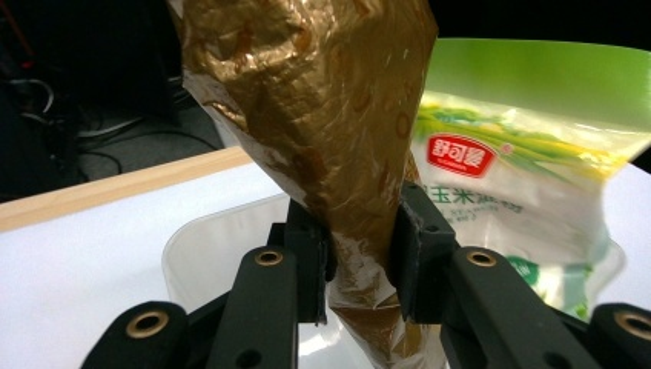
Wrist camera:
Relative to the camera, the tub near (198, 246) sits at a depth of 19.6 cm.
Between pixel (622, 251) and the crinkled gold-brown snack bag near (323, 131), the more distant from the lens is pixel (622, 251).
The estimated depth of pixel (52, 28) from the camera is 123.9 cm.
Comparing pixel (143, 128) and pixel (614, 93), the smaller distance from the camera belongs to pixel (614, 93).
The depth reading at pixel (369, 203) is 7.8 cm.
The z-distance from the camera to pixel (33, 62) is 127.5 cm.
